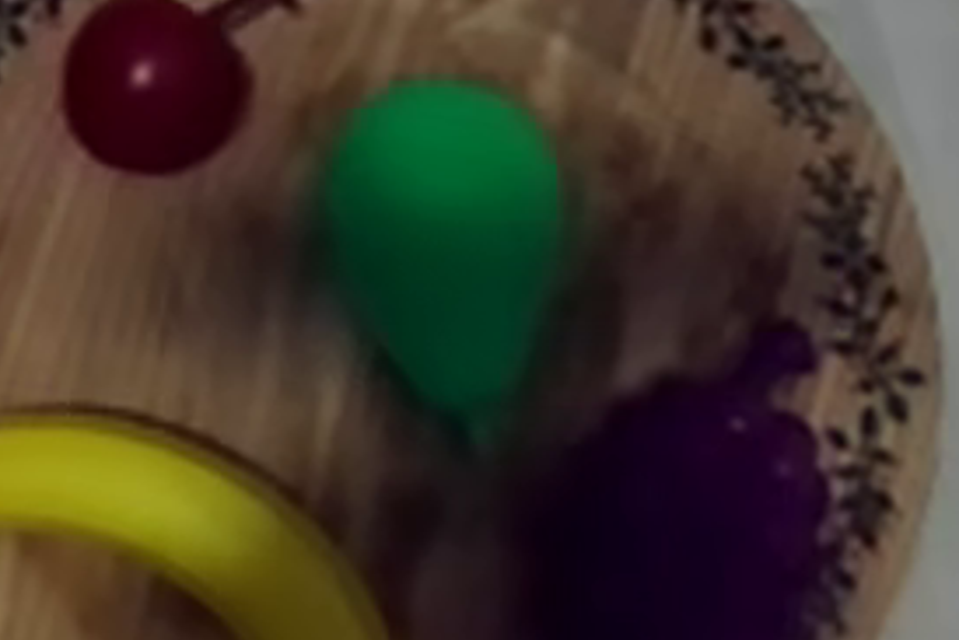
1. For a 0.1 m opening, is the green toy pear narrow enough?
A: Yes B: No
A: Yes
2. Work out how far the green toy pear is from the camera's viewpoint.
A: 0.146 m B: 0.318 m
B: 0.318 m
